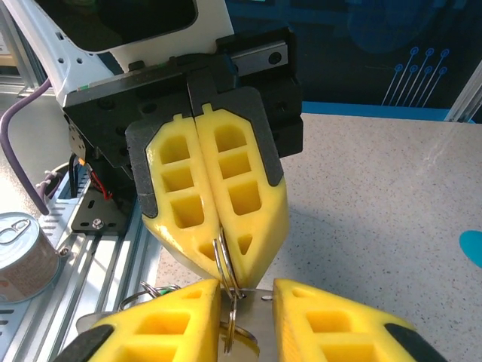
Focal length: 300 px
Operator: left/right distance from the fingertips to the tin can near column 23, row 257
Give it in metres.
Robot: Just about 0.215 m to the left.
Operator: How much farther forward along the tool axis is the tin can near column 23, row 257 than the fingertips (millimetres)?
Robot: Around 154 mm forward.
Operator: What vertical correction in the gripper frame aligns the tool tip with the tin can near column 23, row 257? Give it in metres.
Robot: It's 0.117 m down in the gripper's frame.
